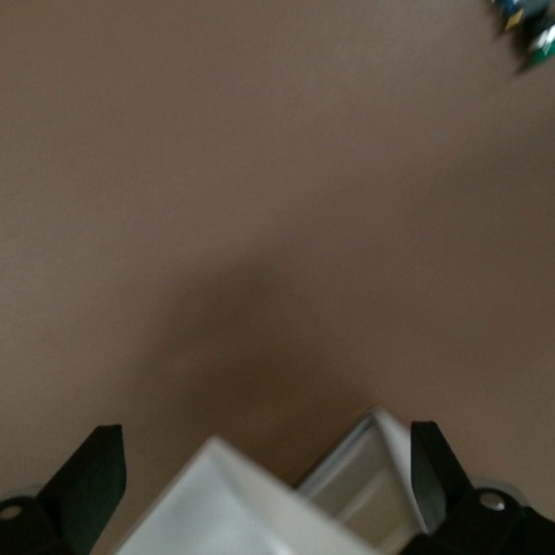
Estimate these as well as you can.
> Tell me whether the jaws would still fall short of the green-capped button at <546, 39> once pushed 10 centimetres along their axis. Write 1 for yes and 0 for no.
1
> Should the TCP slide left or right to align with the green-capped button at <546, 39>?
Right.
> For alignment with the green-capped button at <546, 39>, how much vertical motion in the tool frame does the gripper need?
Up by 21.0 centimetres.
